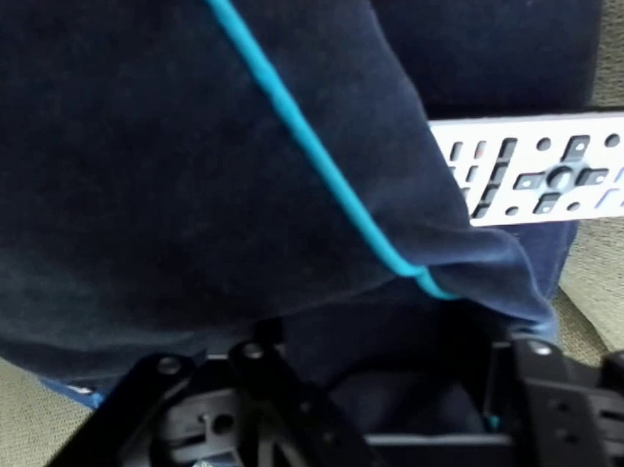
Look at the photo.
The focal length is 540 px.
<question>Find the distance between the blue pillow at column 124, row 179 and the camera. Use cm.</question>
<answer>12 cm</answer>
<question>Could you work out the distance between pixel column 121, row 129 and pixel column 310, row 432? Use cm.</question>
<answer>7 cm</answer>
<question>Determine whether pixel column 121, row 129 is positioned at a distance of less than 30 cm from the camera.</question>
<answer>yes</answer>
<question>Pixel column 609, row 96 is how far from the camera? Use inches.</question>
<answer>11 in</answer>
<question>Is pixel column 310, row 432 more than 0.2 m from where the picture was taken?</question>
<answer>no</answer>
